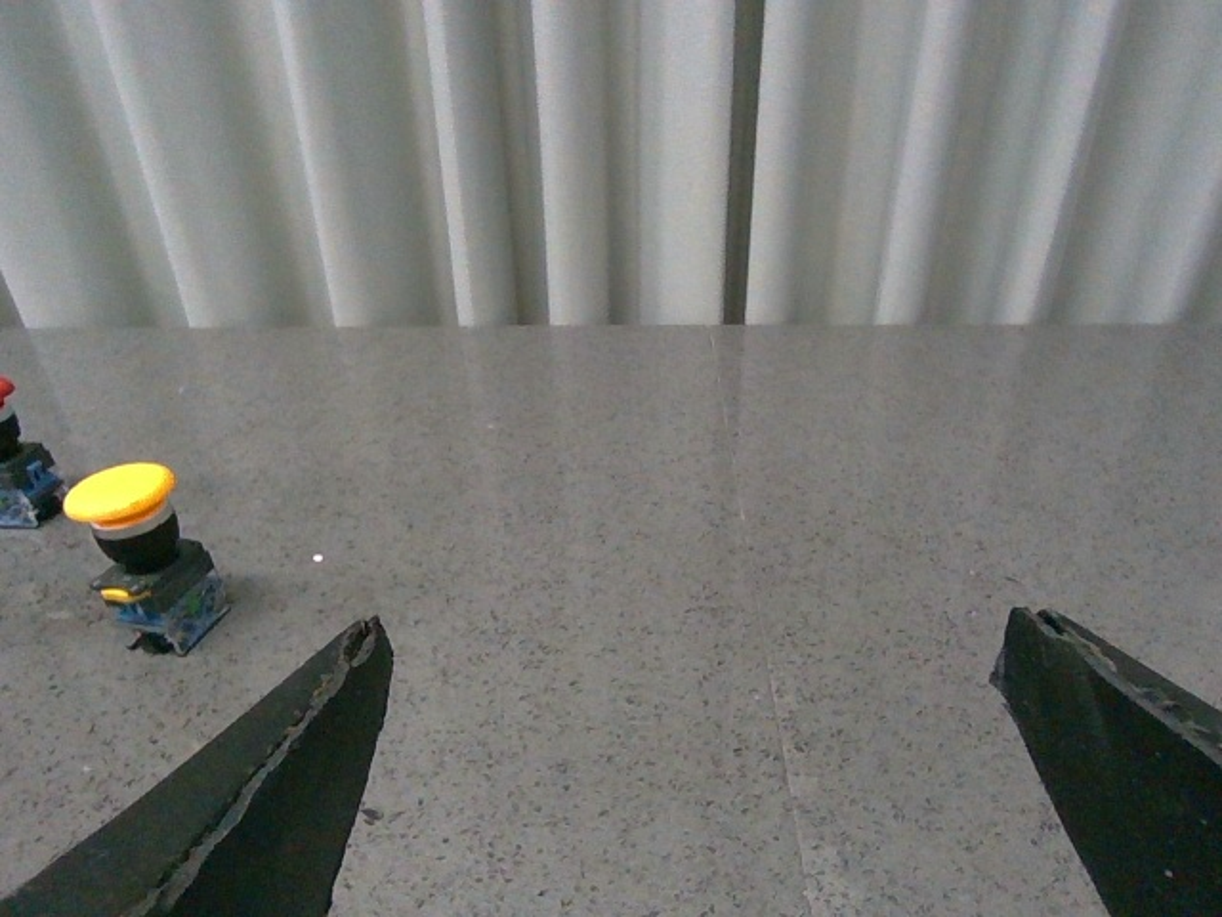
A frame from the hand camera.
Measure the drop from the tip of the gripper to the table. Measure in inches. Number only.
6.3
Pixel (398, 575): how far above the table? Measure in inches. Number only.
0.0
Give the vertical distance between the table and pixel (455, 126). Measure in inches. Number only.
6.5
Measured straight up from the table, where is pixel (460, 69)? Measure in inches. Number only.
8.1
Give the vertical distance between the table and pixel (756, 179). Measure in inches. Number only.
4.8
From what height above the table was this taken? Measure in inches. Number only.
9.0
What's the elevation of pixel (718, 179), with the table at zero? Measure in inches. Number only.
4.8
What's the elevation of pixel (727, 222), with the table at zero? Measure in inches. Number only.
3.4
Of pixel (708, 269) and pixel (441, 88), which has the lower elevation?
pixel (708, 269)
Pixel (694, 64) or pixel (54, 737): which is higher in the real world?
pixel (694, 64)
